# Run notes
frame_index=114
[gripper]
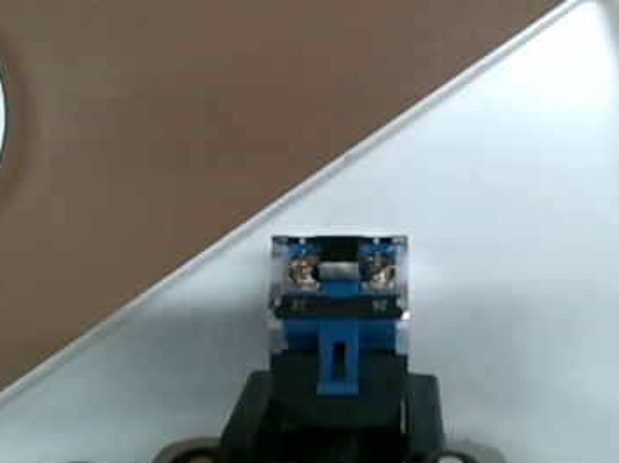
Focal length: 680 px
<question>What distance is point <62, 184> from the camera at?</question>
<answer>0.425 m</answer>
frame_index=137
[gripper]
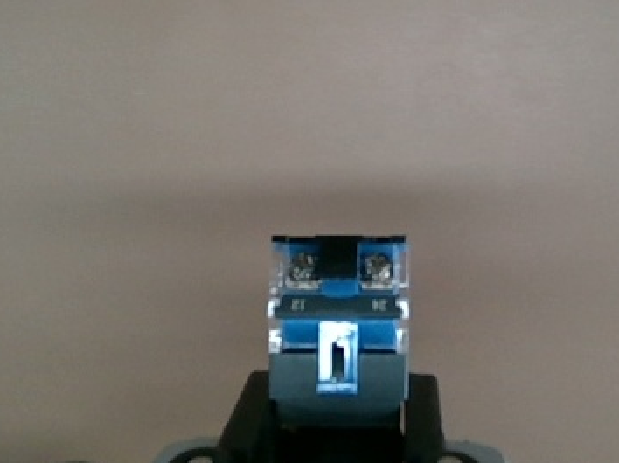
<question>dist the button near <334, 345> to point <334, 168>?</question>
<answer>0.334 m</answer>
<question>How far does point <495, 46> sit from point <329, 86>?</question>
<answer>0.116 m</answer>
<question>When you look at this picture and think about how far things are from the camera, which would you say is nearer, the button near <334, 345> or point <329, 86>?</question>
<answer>the button near <334, 345></answer>
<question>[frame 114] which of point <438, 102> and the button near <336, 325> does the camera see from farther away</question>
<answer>point <438, 102></answer>
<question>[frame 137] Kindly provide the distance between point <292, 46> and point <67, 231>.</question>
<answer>0.207 m</answer>
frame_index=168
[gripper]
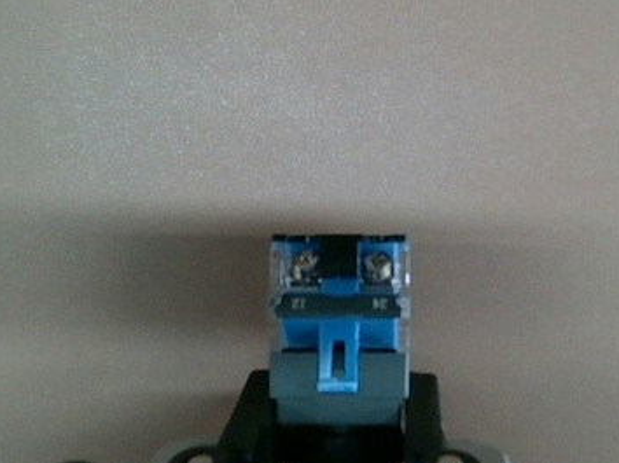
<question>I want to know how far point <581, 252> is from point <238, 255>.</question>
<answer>0.095 m</answer>
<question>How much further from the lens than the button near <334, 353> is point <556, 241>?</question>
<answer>0.046 m</answer>
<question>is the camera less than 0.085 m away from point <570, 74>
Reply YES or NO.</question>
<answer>NO</answer>
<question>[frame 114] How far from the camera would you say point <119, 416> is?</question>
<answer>0.191 m</answer>
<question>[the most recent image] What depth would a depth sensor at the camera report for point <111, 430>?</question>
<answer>0.187 m</answer>
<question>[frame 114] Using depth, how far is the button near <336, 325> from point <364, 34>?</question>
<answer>0.278 m</answer>
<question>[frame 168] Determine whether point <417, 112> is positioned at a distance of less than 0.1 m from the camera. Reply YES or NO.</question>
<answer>NO</answer>
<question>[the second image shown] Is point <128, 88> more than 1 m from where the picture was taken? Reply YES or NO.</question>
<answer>NO</answer>
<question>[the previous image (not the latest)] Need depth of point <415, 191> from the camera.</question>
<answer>0.462 m</answer>
